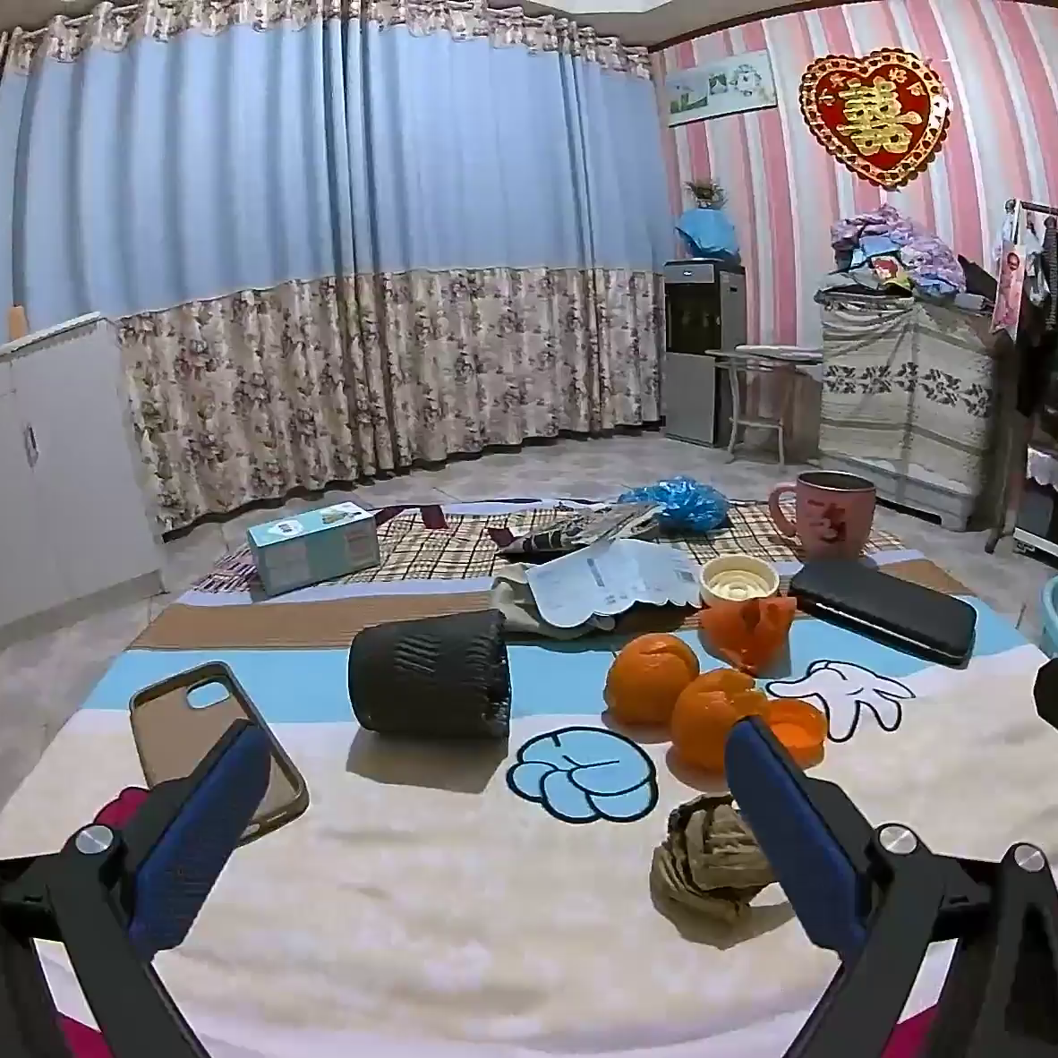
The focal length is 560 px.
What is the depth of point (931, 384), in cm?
151.2
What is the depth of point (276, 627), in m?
0.398
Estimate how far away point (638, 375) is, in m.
2.978
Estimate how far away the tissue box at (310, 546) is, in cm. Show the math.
Physical size: about 11.2 cm
Endpoints: (253, 563), (377, 528)
Apparent size = sqrt((377 - 253)^2 + (563 - 528)^2) = 129 px
Depth = focal length * physical size / apparent size = 560 * 11.2 / 129 = 48.6 cm
